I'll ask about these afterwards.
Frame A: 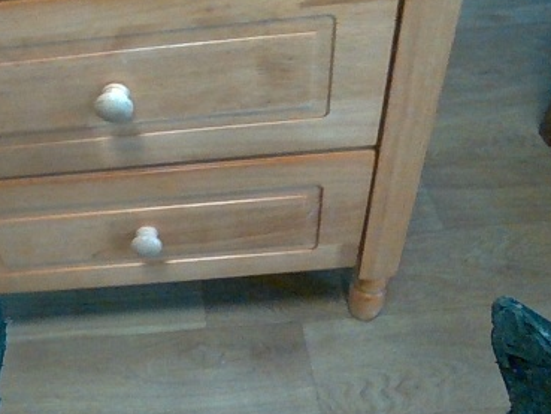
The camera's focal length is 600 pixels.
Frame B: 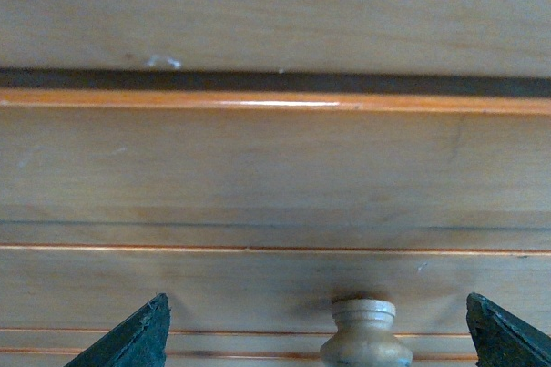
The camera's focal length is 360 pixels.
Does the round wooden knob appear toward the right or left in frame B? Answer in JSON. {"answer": "right"}
